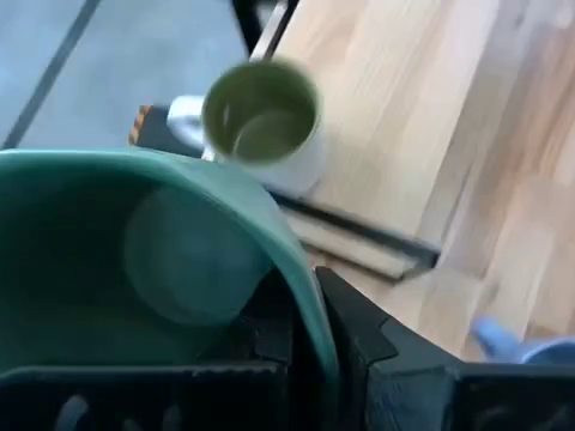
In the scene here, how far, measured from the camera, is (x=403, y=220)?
348 millimetres

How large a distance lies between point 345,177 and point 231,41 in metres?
1.345

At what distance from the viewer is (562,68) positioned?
1.340 ft

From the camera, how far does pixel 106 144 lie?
147.7cm

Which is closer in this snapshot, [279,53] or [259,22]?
[279,53]

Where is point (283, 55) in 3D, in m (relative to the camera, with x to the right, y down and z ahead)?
(-0.005, -0.170, 0.412)

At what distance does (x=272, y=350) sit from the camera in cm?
6.2

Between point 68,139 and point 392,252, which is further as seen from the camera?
point 68,139

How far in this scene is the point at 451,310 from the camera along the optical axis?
0.365m

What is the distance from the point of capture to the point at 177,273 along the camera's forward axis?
15.4cm

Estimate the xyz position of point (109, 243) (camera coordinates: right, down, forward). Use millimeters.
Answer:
(-66, 10, 141)

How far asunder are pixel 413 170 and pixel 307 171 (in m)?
0.107

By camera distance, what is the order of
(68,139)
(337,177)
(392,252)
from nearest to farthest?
(392,252)
(337,177)
(68,139)

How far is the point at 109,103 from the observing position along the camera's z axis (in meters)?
1.525

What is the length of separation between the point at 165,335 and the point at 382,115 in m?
0.303

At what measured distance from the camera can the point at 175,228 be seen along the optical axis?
151 mm

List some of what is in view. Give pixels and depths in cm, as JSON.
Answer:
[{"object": "teal green mug", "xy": [114, 263], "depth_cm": 14.5}]
